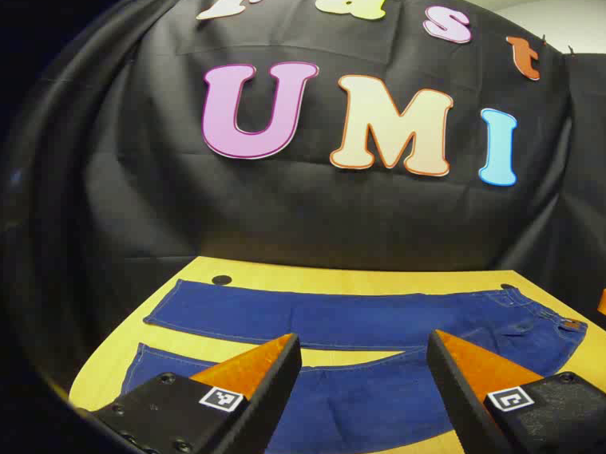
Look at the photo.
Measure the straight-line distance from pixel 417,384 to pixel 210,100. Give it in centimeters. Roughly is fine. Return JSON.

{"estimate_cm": 80}

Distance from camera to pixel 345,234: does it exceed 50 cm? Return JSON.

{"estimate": true}

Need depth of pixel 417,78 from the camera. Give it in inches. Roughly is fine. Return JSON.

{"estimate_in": 19}

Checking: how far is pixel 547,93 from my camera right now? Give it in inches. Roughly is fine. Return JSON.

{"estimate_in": 17}

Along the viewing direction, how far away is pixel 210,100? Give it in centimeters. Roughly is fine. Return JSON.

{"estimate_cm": 57}

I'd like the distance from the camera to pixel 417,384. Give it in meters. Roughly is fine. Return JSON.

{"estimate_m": 0.27}

